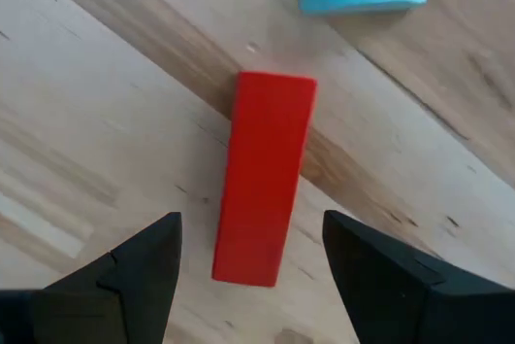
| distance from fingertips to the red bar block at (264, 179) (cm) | 1.6 |
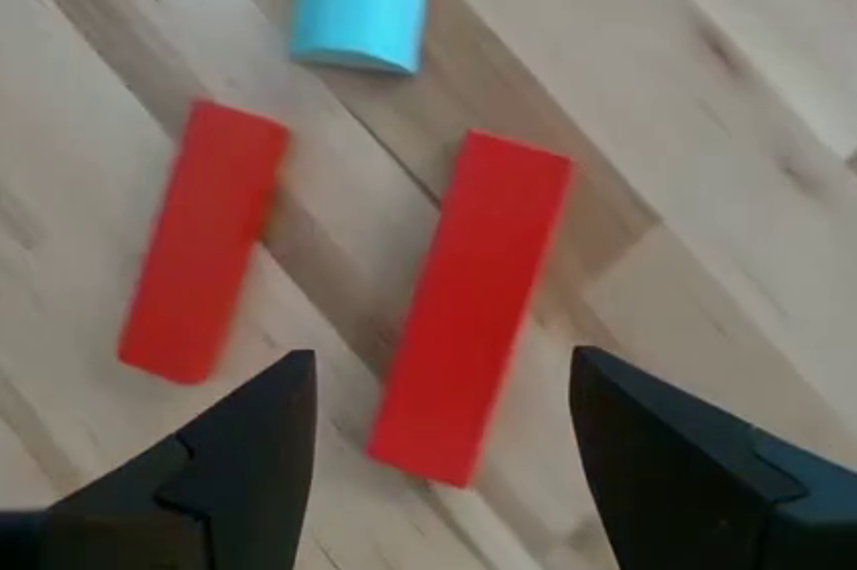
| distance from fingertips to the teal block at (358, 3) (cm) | 10.5 |
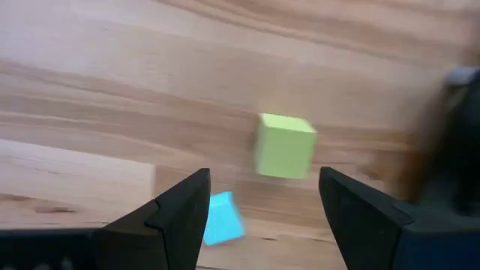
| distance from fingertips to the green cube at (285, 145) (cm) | 3.3 |
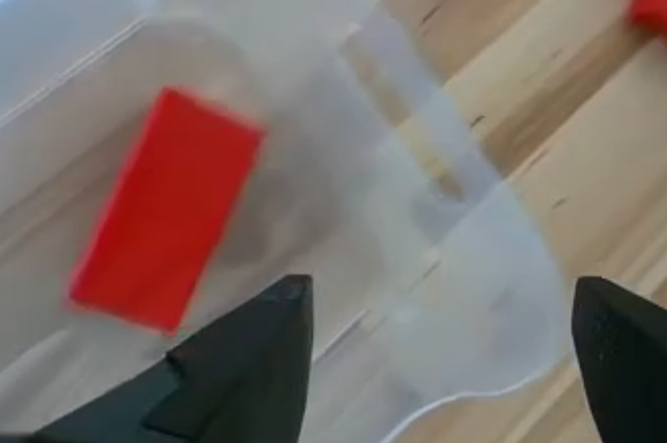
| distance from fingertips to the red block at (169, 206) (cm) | 9.5 |
